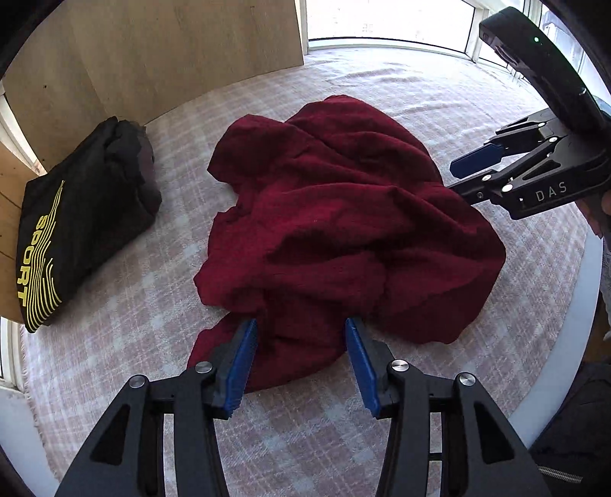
What is the true 3D distance from pixel (x=337, y=288) to the checked blanket at (x=457, y=95)?
a. 0.730m b. 0.485m
Answer: b. 0.485m
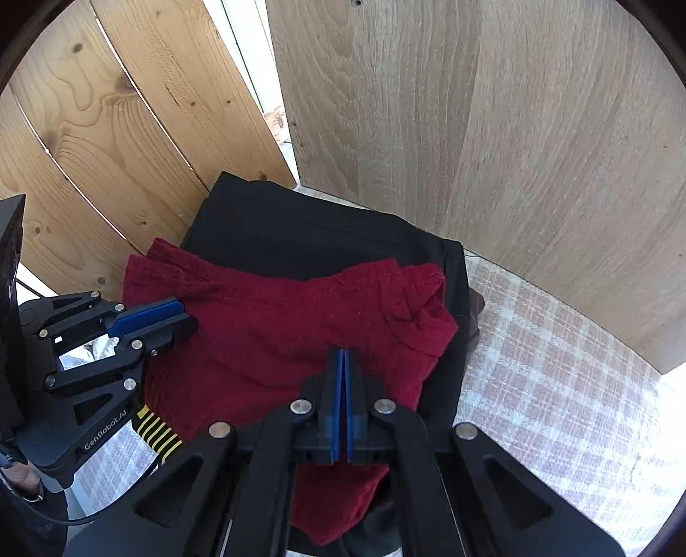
What is the true 3D distance from the folded black garment at (x=300, y=232) to the checked cloth at (x=536, y=364)?
a. 0.223m b. 0.140m
Answer: a. 0.223m
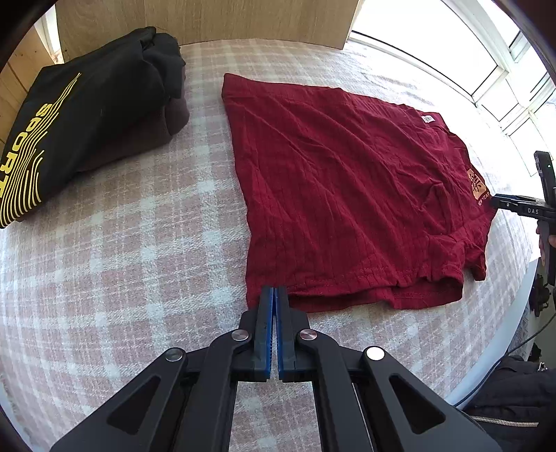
What is the true 3D distance from pixel (x=217, y=134) to the red shirt at (x=347, y=194)?
a. 0.261m b. 0.057m c. 0.122m d. 0.027m
Answer: c. 0.122m
